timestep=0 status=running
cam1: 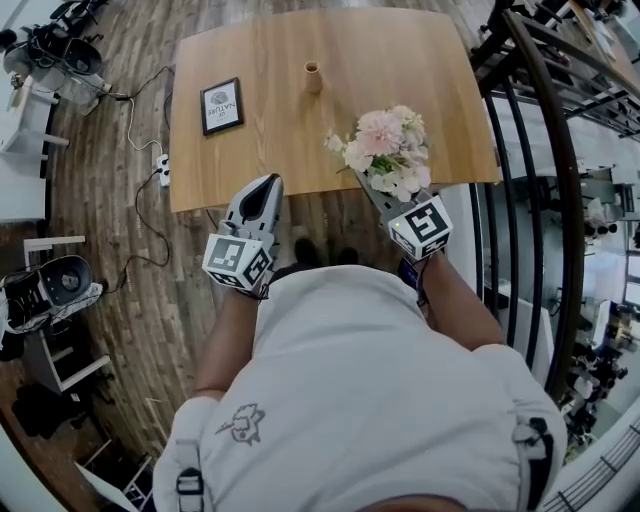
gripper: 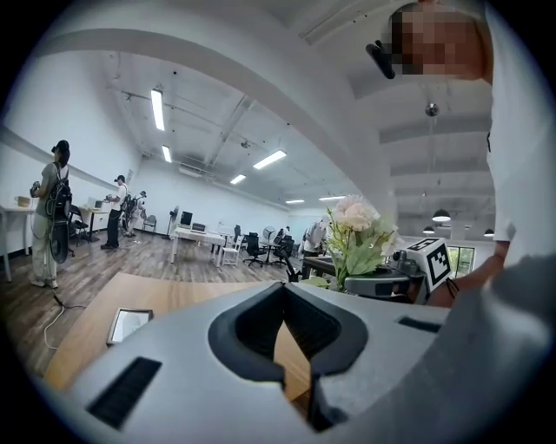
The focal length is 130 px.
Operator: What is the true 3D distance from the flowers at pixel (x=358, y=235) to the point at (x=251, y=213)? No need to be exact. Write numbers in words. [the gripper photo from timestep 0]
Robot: six hundred twenty-five centimetres
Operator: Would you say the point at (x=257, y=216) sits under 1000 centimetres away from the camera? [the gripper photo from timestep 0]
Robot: yes
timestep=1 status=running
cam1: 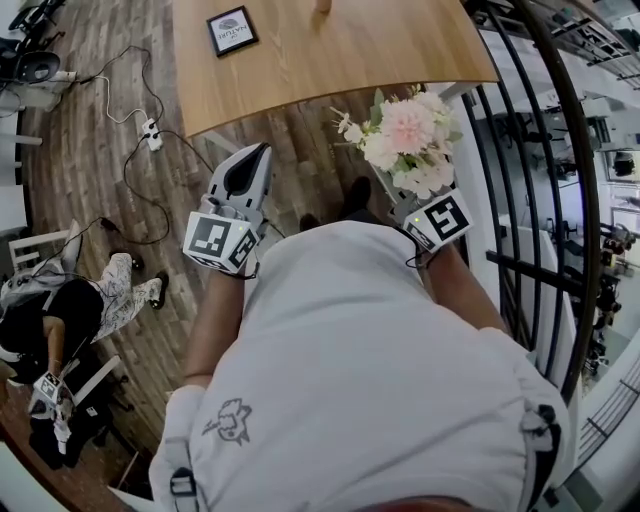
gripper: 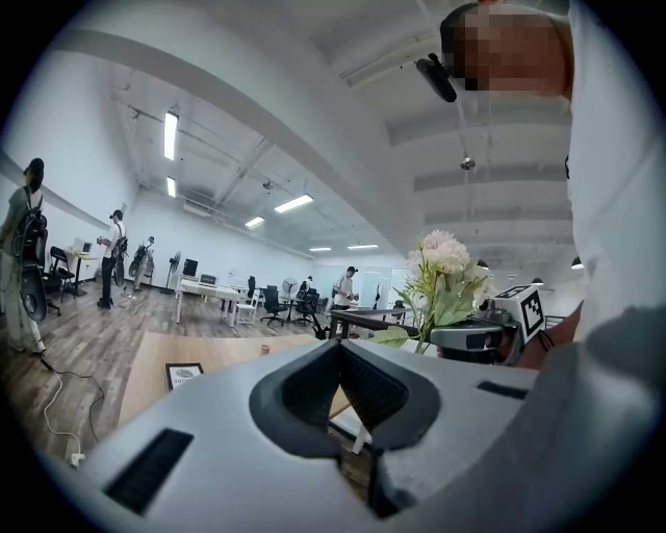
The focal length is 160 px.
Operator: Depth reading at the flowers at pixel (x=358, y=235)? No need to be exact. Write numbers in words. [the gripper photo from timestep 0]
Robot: nineteen centimetres
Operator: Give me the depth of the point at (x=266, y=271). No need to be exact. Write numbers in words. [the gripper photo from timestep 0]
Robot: three hundred thirty-five centimetres
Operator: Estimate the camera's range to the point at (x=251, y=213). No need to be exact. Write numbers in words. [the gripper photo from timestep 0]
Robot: six hundred twenty-six centimetres
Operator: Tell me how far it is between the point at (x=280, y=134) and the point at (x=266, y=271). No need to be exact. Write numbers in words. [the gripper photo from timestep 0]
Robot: three hundred sixty centimetres
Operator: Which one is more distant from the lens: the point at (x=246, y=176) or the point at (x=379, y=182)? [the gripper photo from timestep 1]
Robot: the point at (x=246, y=176)
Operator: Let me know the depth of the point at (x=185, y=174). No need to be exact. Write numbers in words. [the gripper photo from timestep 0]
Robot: four hundred sixty-seven centimetres
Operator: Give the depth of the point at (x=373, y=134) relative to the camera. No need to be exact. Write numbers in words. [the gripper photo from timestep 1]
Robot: one hundred sixty-five centimetres
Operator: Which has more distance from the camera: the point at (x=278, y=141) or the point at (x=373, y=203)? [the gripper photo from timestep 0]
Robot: the point at (x=278, y=141)
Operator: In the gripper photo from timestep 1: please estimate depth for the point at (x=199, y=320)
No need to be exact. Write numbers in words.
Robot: two hundred fifty-six centimetres
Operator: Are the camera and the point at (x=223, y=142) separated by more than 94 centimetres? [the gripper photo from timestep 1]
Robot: yes
